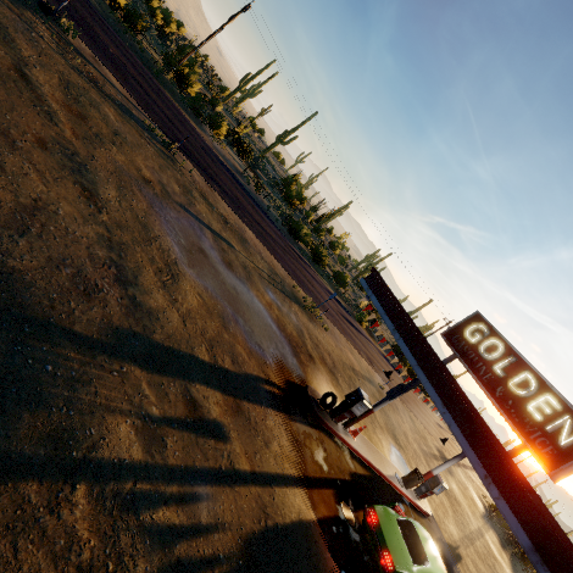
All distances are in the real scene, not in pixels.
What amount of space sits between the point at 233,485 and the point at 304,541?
239cm

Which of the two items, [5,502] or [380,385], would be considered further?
[380,385]

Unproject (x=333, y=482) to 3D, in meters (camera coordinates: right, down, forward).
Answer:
(1.47, 6.00, 12.25)

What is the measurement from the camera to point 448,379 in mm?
10151

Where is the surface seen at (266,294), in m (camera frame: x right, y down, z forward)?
(-0.89, 0.33, 17.86)

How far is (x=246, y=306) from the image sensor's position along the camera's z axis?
48.8 ft

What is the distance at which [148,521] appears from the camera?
5892mm

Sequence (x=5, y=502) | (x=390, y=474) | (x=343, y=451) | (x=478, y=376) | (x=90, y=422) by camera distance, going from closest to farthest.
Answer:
(x=5, y=502), (x=90, y=422), (x=478, y=376), (x=343, y=451), (x=390, y=474)

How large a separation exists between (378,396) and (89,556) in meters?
22.7

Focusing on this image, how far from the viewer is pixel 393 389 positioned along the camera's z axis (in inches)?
605

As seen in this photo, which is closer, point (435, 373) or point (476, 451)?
point (476, 451)

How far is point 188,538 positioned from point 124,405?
2317 mm

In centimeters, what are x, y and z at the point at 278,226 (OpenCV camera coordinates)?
(-63, -517, 3295)

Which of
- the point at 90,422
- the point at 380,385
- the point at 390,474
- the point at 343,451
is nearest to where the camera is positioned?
the point at 90,422

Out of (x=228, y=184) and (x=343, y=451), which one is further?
(x=228, y=184)

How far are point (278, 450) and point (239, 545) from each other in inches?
130

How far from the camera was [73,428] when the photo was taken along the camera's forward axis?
5.76 m

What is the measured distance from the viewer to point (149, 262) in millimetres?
10530

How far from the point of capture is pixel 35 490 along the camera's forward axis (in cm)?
489

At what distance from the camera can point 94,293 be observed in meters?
7.85

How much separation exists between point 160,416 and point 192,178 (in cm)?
1356

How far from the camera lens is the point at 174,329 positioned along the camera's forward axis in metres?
9.54

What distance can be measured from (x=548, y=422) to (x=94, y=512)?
10.4 m
